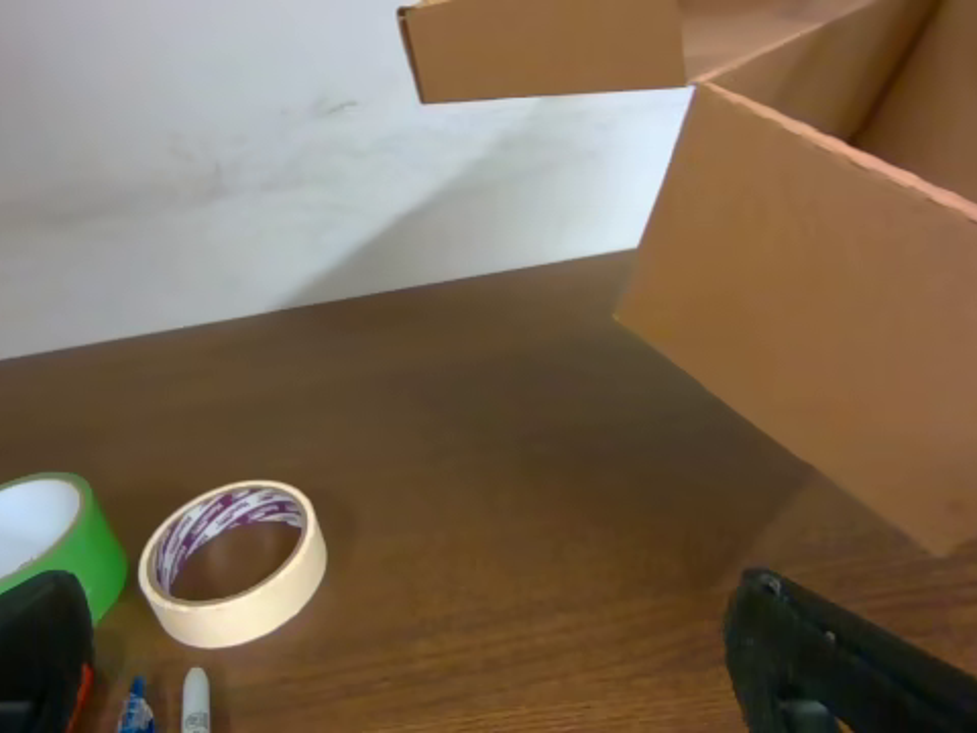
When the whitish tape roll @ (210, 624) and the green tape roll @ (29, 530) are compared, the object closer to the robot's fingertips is the whitish tape roll.
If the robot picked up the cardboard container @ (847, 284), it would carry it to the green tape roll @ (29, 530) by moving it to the left in the frame.
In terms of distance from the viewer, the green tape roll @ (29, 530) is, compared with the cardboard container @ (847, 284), farther.
